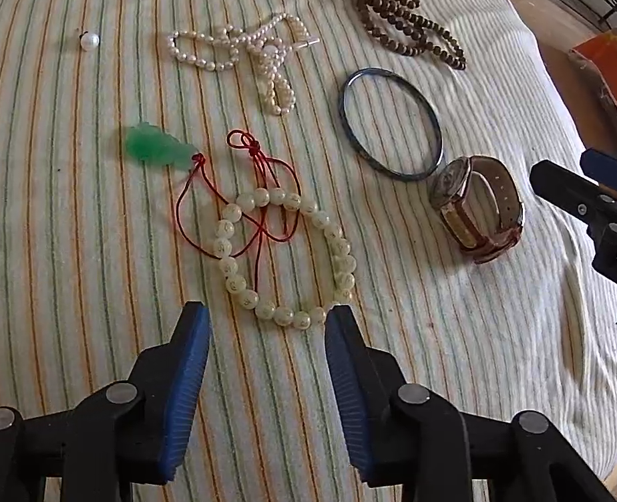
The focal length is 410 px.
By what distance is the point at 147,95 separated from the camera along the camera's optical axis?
0.16 meters

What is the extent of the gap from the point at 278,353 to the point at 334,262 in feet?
0.15

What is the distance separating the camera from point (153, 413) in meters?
0.07

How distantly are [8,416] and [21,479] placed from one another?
0.58 inches

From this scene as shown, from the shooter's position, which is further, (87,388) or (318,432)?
(318,432)

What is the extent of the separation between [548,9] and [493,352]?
195.0 centimetres

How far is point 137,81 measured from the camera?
15.9 cm

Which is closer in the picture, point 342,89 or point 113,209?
point 113,209

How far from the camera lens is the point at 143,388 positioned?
75 mm

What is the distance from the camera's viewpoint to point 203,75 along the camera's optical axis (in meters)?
0.17

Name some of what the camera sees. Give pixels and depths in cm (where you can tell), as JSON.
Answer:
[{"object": "red cord", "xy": [252, 144]}, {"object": "green pendant", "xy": [155, 148], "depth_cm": 15.2}]

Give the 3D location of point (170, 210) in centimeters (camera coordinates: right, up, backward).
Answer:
(-5.3, 1.5, -15.2)

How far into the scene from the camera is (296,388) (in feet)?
0.51

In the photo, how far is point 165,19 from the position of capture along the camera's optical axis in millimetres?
174

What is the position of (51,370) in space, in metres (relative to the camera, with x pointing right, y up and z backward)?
(-0.087, -0.044, -0.118)

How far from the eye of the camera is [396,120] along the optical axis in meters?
0.22

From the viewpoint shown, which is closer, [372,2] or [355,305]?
[355,305]

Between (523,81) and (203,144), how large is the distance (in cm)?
29.8
